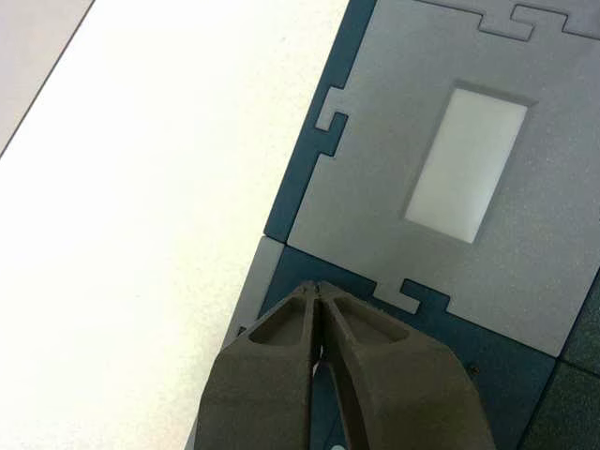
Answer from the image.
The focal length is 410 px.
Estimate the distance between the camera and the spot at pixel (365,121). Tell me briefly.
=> Estimated at 152 mm.
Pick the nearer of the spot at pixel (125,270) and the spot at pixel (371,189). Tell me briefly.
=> Looks like the spot at pixel (371,189).
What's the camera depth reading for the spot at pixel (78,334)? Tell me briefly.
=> It's roughly 291 mm from the lens.
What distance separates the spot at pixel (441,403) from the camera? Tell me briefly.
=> It's roughly 70 mm from the lens.
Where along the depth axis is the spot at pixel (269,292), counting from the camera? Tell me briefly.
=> Somewhere near 160 mm.
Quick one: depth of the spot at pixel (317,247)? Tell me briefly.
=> The camera is 155 mm from the spot at pixel (317,247).
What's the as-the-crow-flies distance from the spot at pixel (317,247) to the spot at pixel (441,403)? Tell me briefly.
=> Around 90 mm, point to point.
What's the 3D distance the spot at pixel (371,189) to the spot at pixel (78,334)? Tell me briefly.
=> The distance is about 253 mm.
